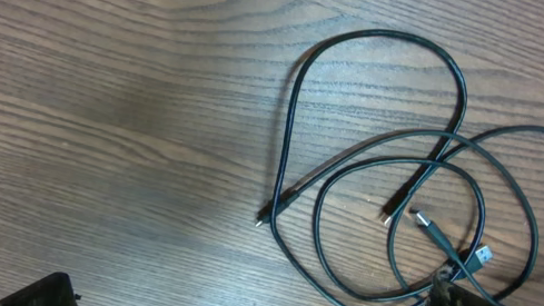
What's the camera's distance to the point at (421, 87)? ~27.4 centimetres
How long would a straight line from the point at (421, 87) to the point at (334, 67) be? ~6.7 centimetres
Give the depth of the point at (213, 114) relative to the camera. ~26.2 centimetres
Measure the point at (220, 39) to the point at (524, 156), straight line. ~25.2 centimetres
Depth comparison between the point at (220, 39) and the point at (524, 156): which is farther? the point at (524, 156)
